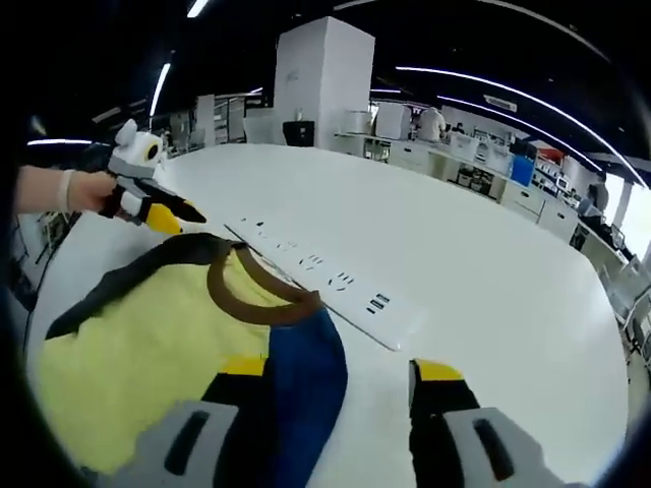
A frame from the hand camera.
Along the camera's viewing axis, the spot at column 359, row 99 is 240 centimetres out.
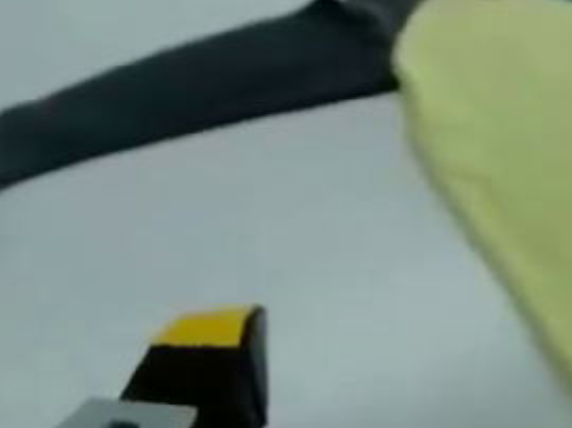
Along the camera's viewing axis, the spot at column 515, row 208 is 22 centimetres out.
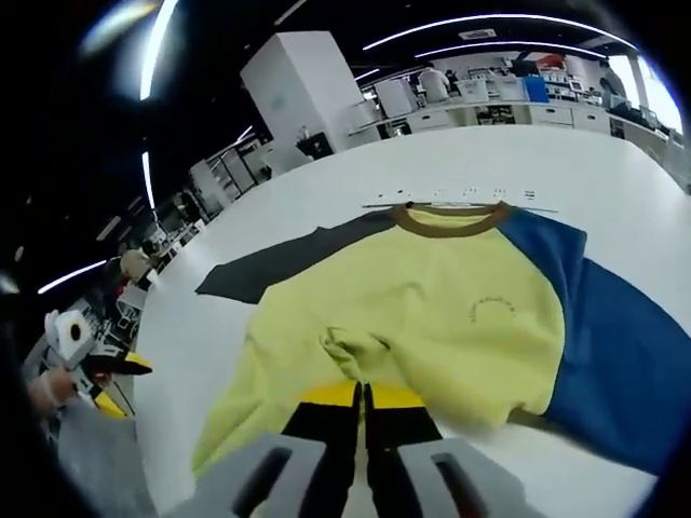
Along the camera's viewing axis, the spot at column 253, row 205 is 93 centimetres out.
